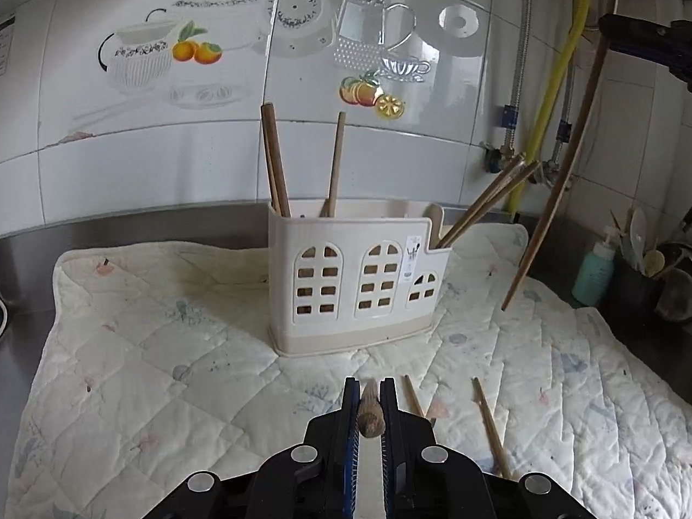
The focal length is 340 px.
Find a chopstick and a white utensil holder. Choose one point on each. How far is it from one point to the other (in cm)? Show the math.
Chopstick: at (269, 124), depth ≈ 19.9 cm
White utensil holder: at (354, 279), depth ≈ 31.2 cm
Gap in the image plane ≈ 11.4 cm
Depth gap = 31.2 - 19.9 = 11.3 cm
Total distance = sqrt(gap in the image plane^2 + depth gap^2) = sqrt(11.4^2 + 11.3^2) = 16.1 cm
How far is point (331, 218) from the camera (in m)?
0.271
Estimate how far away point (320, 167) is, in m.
0.428
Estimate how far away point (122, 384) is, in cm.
24.5
